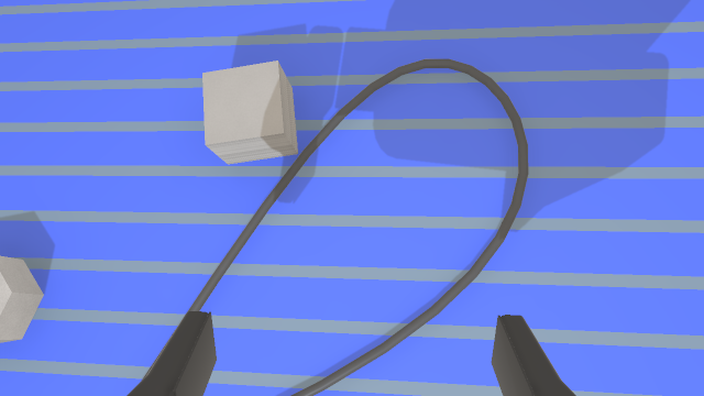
how far is the block in front of gripper along the direction its pointing
A rough figure will do. Answer: 3 inches
As the gripper's camera sees it, which way, up or down, to aim at the block? Answer: up
Tell me which way, left or right, the TCP should go for the block. Answer: left
whats the distance to the spot at (372, 223) from the gripper fingers
A rough figure will do. Answer: 3 inches
which direction should the robot hand go, and how much, to face the spot at (200, 35) straight on
A rough figure will do. Answer: left by 3 inches and up by 3 inches
Distance between end-effector fingertips and the spot at (670, 307)? A rough figure will do. Answer: 5 inches
Question for the scene: gripper goes 8.6 inches ahead in its facing direction — is the spot at (200, 35) still beyond it? (Y/N) Answer: N
